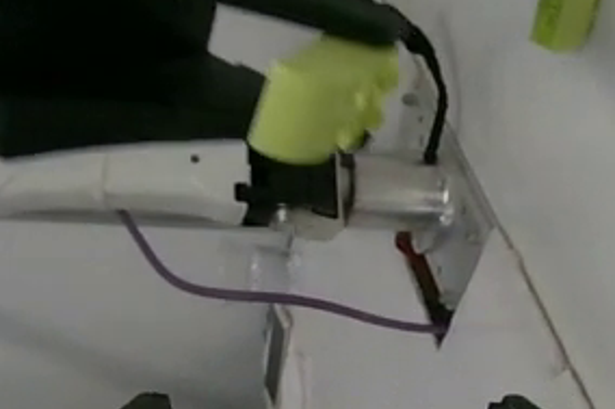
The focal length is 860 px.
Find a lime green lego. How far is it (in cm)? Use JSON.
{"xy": [321, 96], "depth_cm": 25.3}
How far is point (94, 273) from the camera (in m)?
1.170
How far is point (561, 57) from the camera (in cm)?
52.5
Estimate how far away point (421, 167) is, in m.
0.661
